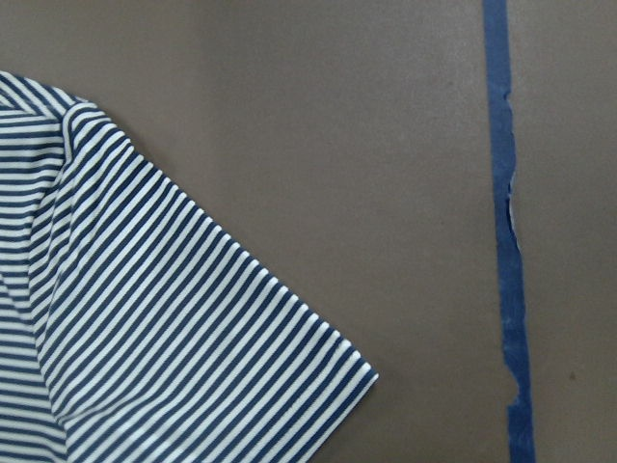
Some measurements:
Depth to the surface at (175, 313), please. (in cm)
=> approx. 21.8 cm
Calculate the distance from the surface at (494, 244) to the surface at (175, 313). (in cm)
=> approx. 15.1 cm
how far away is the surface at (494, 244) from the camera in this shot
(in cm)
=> approx. 19.3 cm
